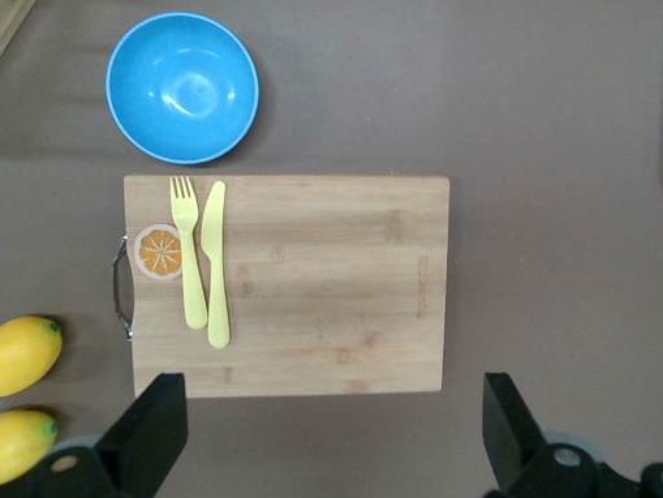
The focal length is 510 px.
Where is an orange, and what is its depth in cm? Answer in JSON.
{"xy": [156, 252], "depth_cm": 50.6}
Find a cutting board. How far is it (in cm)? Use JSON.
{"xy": [335, 260], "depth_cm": 52.5}
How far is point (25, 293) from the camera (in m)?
0.516
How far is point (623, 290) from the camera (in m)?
0.573
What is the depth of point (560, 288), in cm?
56.7
